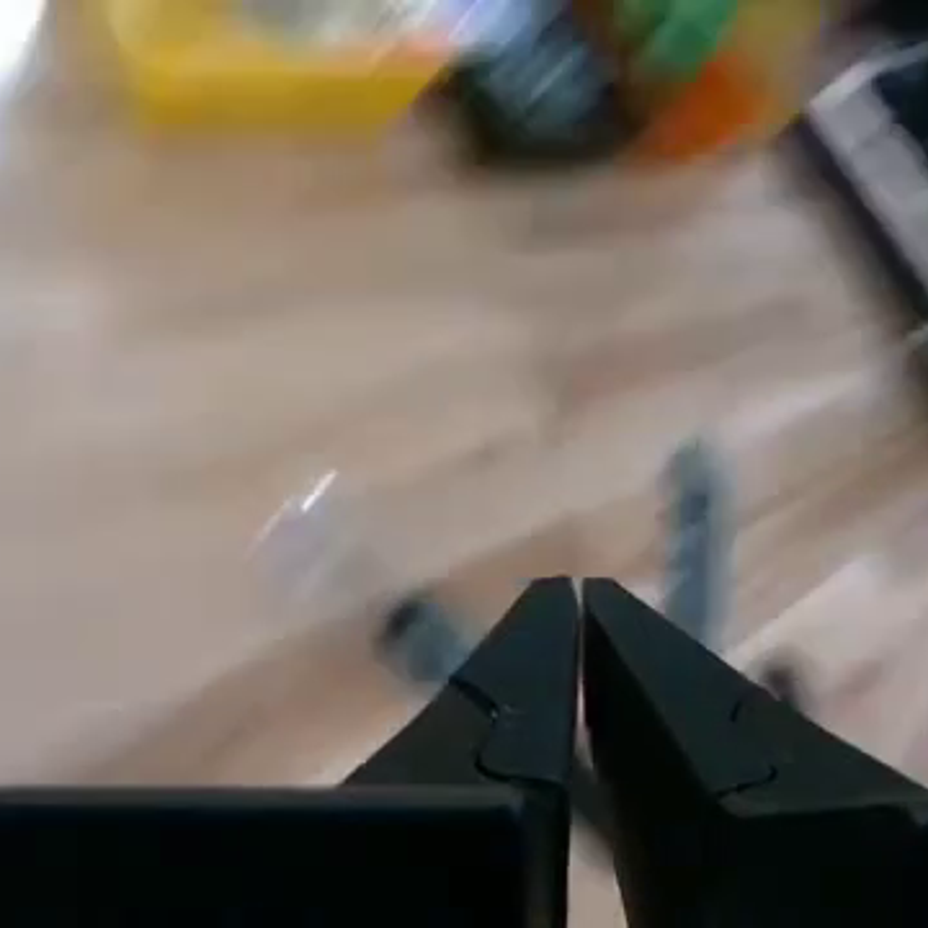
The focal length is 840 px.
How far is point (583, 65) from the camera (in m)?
0.46
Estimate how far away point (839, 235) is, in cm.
63.4
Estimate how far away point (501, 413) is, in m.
0.37
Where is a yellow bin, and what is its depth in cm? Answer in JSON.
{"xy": [217, 76], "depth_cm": 31.9}
